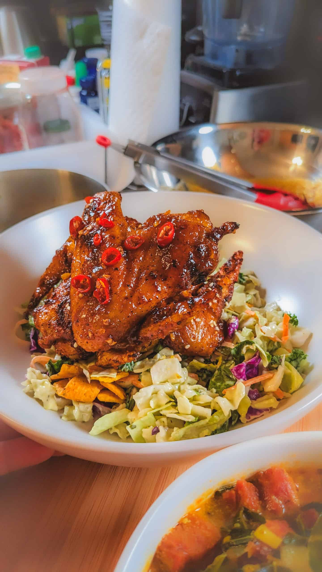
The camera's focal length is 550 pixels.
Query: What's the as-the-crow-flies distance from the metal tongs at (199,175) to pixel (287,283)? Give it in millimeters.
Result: 177 mm
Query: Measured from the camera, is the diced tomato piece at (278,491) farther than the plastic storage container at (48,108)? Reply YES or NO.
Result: NO
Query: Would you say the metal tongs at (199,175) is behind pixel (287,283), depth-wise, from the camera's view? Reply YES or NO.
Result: YES
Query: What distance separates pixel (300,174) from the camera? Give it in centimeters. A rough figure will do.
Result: 76 cm
